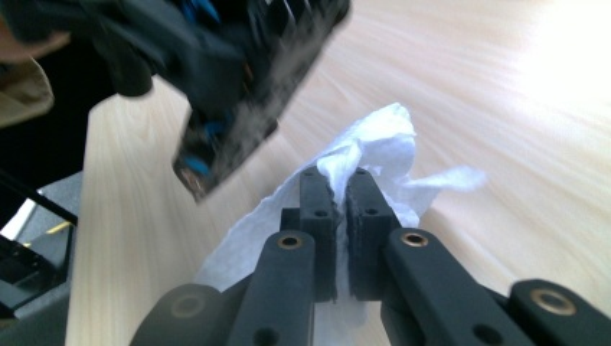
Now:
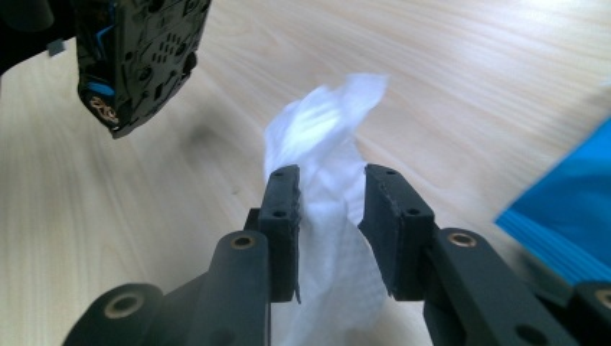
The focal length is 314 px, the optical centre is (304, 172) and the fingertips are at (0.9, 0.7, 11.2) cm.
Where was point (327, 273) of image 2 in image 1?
out of view
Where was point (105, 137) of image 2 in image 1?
[184, 194]
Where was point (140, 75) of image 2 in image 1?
[231, 152]
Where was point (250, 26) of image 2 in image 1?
[319, 79]
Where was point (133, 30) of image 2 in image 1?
[239, 125]
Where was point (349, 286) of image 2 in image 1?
out of view
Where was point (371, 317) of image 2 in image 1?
out of view
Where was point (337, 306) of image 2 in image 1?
out of view
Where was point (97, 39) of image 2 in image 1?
[204, 129]
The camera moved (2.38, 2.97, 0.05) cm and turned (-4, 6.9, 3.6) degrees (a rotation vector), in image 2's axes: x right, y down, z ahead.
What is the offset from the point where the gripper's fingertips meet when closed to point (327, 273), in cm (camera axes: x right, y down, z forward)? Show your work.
Match in image 1: out of view, so can't triangulate
Depth by eye: about 10.5 cm
Right of the camera = (x - centre x) * depth / focal length = (327 - 304) * 10.5 / 314 = 0.8 cm
Down from the camera = (y - centre y) * depth / focal length = (273 - 172) * 10.5 / 314 = 3.4 cm
From the fingertips = (right, down, depth) - fingertips = (0.8, 3.4, 10.5) - (0.9, 0.7, 11.2) = (-0.1, 2.7, -0.7) cm
If I closed now, would that point be between the fingertips? no
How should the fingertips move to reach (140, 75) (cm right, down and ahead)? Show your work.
Match in image 1: (231, 152)
Lens distortion: small
With the camera's turn undone = (231, 152) rotated by (4, -6.9, -3.6) degrees = (187, 135)
Shift in y = 135 - 75 = 60 px
Pixels from centre = 135 - 172 = -37 px
Depth = (focal length * move down - pixels from centre * move ahead) / shift = (314 * 2.97 - (-37) * 0.05) / 60 = (932.58 - (-1.85)) / 60 = 934.43 / 60 = 15.6 cm
Right of the camera = (x - centre x) * depth / focal length = (140 - 304) * 15.6 / 314 = -8.1 cm
Down from the camera = (y - centre y) * depth / focal length = (75 - 172) * 15.6 / 314 = -4.8 cm
From the fingertips = (right, down, depth) - fingertips = (-8.1, -4.8, 15.6) - (0.9, 0.7, 11.2) = (-9.0, -5.5, 4.4) cm
If I closed now, would that point be between the fingertips? no
